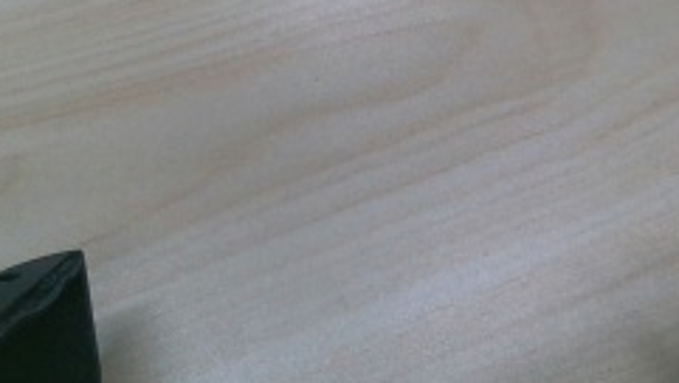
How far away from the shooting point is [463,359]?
99 mm

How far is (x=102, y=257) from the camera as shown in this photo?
0.353ft

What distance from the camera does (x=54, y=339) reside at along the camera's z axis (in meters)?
0.07

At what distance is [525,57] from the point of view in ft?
0.43

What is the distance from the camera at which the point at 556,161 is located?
4.69 inches

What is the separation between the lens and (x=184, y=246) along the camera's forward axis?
10.9cm

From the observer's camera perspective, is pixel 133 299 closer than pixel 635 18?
Yes

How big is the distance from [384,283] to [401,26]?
2.39 inches

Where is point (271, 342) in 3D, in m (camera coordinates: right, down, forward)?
(-0.011, 0.025, 0.100)

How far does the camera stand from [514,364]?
0.10m

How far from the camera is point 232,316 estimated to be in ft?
0.34

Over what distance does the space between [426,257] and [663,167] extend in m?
0.05

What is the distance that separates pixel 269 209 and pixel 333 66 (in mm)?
37

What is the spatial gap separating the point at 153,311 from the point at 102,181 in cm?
2.9

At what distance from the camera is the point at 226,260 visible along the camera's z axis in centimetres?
10.8

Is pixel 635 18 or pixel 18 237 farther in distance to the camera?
pixel 635 18

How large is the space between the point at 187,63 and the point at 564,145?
0.08 m

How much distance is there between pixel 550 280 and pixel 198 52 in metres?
0.09

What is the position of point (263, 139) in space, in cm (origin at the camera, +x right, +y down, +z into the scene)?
(-1.5, -1.0, 12.1)

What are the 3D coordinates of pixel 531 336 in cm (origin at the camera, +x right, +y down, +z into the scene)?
(3.2, 2.4, 10.1)

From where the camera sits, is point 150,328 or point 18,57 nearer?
point 150,328
